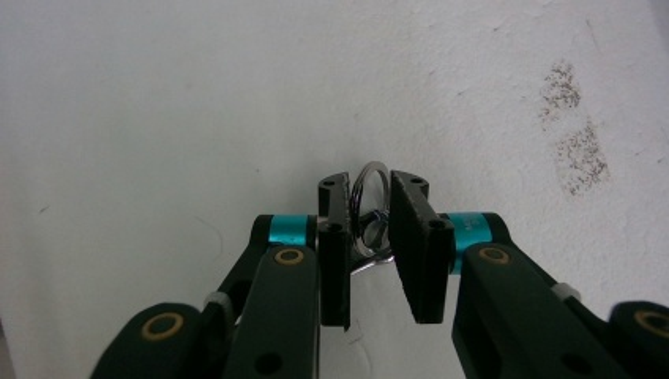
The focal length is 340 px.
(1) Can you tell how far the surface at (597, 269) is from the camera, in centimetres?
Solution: 12.9 cm
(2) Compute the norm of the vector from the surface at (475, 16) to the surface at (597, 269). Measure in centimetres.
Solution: 10.9 cm
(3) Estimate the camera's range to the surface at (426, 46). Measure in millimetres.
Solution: 133 mm
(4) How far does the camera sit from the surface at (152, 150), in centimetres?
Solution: 11.6 cm
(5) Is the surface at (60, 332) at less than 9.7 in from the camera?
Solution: Yes
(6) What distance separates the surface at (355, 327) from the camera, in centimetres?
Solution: 11.6 cm
